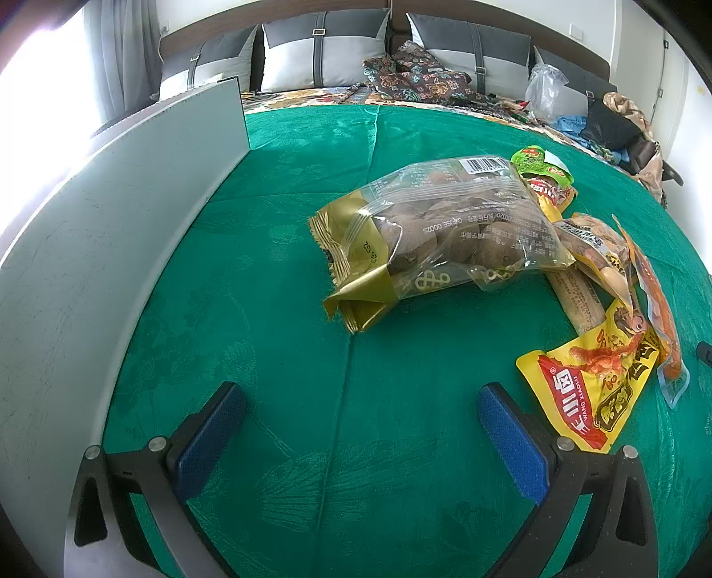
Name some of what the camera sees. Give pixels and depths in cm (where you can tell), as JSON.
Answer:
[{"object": "green cloth", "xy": [312, 400], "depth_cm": 11.2}, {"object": "pale board", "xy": [111, 222]}, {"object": "pale wrapped stick", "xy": [576, 298], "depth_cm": 12.8}, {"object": "small green packet", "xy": [532, 162], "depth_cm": 20.8}]

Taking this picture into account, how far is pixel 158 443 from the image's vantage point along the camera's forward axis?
2.41 inches

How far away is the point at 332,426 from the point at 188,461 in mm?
60

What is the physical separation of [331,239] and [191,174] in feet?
0.501

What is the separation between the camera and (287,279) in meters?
0.152

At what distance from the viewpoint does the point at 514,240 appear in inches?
4.47

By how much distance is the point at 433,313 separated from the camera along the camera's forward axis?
0.452 feet

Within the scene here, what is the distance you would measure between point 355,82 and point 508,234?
1134 millimetres

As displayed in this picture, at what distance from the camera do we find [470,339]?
128 mm

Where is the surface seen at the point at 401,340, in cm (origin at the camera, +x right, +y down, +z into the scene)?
(2.0, 1.6, 12.9)

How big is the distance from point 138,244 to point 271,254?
0.092m

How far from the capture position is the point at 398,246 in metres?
0.112

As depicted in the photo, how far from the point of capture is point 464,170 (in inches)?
5.05

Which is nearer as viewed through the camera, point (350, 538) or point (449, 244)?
point (350, 538)

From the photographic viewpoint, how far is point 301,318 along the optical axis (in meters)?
0.137

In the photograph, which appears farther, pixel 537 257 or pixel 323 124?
pixel 323 124

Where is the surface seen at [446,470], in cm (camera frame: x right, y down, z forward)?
(3.5, 6.6, 9.3)

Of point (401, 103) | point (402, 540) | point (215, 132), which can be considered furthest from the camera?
point (401, 103)
